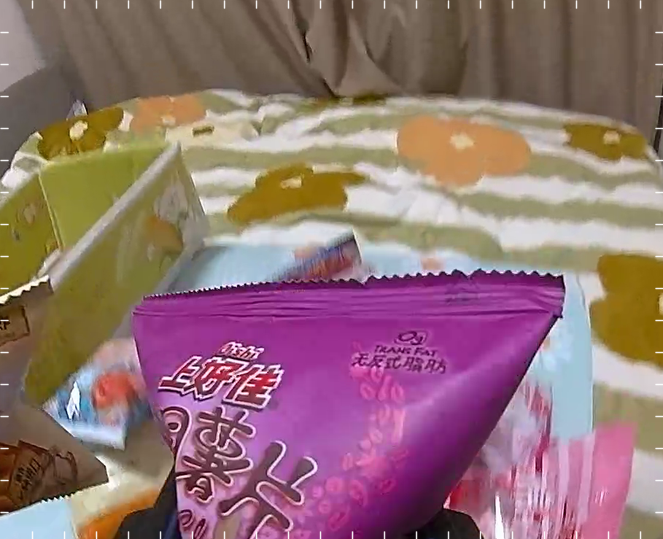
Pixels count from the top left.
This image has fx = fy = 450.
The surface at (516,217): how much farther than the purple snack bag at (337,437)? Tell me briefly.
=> 66.5cm farther.
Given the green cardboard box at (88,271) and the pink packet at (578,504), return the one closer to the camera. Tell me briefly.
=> Pretty sure it's the pink packet.
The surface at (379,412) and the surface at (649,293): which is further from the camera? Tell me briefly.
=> The surface at (649,293) is deeper.
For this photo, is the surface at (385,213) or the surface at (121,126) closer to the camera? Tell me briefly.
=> Should be the surface at (385,213).
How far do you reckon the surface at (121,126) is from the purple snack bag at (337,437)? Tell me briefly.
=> It's about 143.7cm.
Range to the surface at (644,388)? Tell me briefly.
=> About 45.1cm from the camera.
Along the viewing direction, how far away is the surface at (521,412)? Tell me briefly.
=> Roughly 24.7cm from the viewpoint.
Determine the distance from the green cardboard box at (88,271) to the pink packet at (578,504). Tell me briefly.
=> Around 36.4cm, point to point.
